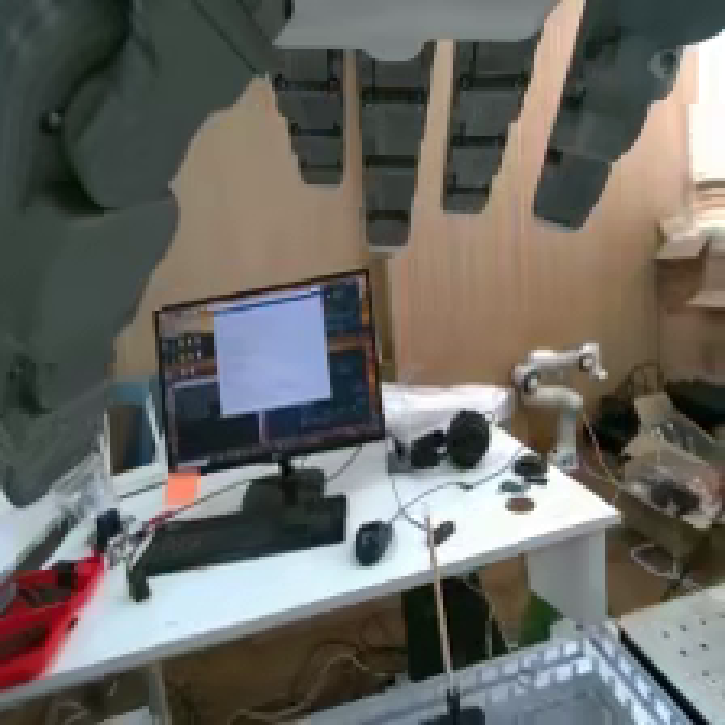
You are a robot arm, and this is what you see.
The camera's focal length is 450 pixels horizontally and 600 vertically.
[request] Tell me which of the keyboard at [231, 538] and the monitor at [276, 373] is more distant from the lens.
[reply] the monitor
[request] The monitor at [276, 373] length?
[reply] ~52.1 cm
